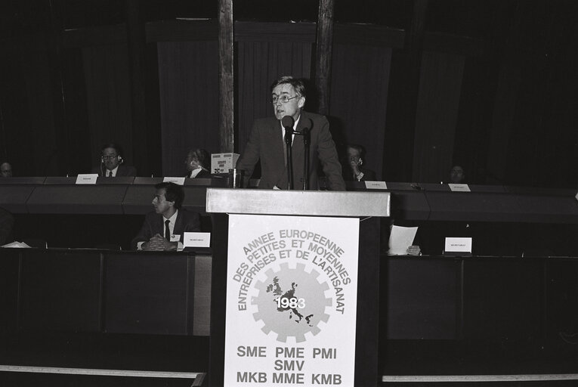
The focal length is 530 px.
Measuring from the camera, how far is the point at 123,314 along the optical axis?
3.15 m

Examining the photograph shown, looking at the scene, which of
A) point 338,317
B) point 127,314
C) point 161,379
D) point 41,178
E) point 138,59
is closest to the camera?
point 338,317

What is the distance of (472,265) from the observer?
3186mm

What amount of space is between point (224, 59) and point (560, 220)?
15.2ft

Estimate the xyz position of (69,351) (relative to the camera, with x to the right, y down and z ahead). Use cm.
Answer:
(-135, 97, 323)

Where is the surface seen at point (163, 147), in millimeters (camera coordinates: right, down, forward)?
(-1950, -722, 8164)

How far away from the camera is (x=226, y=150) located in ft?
24.4

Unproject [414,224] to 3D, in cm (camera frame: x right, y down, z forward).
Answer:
(134, 33, 560)

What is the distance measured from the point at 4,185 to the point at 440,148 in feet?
20.1

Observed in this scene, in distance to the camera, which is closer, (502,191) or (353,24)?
(502,191)

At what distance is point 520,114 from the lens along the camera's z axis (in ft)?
26.8

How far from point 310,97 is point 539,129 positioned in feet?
11.9

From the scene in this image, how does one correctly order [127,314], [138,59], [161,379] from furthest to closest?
1. [138,59]
2. [127,314]
3. [161,379]

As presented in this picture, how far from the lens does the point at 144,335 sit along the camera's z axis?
155 inches

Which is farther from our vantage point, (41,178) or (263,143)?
(41,178)

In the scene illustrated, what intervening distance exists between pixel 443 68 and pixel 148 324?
653cm

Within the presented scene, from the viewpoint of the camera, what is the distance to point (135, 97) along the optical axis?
780 cm

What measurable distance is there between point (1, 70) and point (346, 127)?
550 cm

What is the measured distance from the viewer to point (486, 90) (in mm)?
8094

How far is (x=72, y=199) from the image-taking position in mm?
5473

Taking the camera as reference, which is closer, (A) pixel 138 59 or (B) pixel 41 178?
(B) pixel 41 178

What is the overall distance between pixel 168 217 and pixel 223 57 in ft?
11.5

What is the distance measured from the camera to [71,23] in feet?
26.7
